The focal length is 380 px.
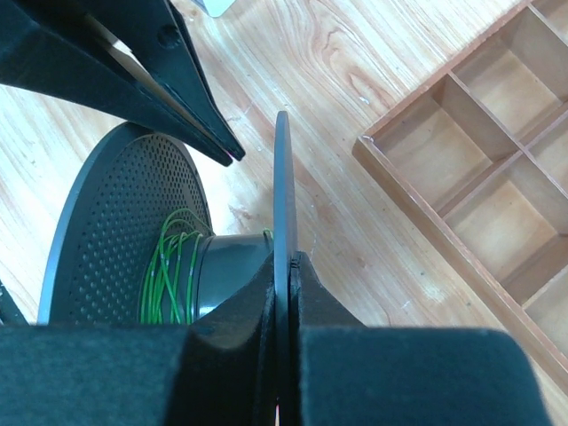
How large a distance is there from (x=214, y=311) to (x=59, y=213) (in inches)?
12.64

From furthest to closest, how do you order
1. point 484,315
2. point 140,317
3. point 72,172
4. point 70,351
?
point 72,172 → point 484,315 → point 140,317 → point 70,351

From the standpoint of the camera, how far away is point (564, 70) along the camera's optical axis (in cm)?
29.4

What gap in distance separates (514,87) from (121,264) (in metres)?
0.344

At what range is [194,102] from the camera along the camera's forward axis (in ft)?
0.537

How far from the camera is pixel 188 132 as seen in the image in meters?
0.170

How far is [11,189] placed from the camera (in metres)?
0.356

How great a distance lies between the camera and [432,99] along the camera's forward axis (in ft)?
1.073

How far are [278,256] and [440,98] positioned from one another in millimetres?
272

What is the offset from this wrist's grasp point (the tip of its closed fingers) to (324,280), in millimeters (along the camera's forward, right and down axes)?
(175, 32, 39)

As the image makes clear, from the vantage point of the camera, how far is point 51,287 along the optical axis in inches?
4.27

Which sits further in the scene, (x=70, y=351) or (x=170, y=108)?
(x=170, y=108)

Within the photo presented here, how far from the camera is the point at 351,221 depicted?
1.074ft

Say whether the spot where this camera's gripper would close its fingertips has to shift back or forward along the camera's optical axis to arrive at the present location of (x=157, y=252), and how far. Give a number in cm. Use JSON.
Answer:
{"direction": "forward", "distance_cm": 2.2}

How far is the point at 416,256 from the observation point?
319 millimetres

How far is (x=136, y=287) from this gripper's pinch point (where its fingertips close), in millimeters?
63

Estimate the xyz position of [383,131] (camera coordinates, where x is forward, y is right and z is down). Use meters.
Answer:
(0.309, 0.082, -0.067)

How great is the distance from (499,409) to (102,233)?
0.134m

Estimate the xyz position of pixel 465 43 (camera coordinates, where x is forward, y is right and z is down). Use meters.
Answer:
(0.335, 0.165, -0.155)

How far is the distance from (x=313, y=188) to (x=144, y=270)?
0.639 feet

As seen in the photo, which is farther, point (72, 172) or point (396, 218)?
point (72, 172)

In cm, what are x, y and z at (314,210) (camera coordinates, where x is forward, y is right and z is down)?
(33.1, 2.7, -0.2)

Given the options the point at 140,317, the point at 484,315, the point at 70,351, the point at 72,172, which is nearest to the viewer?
the point at 70,351

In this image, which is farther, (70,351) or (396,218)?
(396,218)

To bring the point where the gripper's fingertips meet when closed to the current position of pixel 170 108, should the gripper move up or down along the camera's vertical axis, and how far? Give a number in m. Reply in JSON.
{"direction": "up", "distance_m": 0.061}

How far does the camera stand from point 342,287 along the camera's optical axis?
32.2 centimetres

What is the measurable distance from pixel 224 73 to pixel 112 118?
110 millimetres
